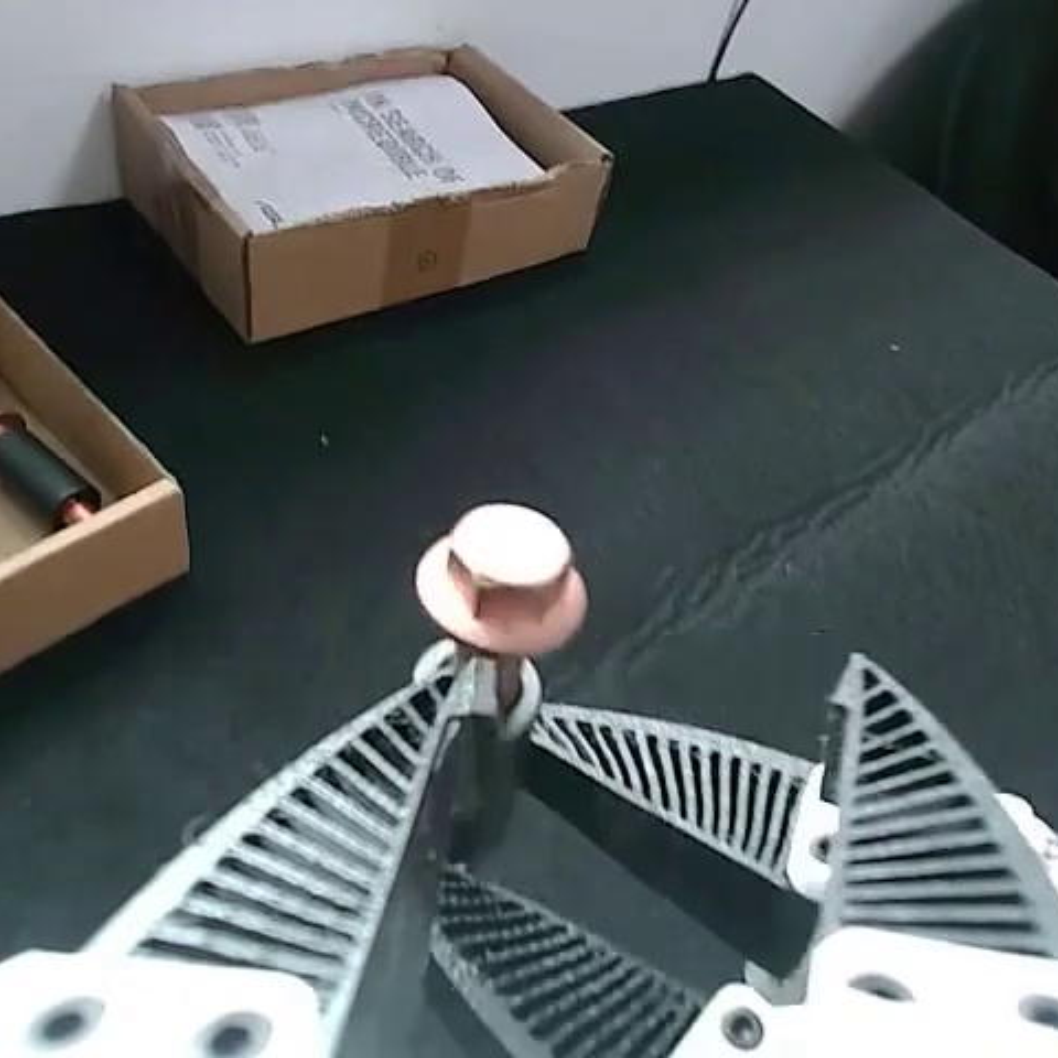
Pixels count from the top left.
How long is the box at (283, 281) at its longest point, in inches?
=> 7.7 in.
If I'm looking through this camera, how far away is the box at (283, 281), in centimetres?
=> 36.7 cm.
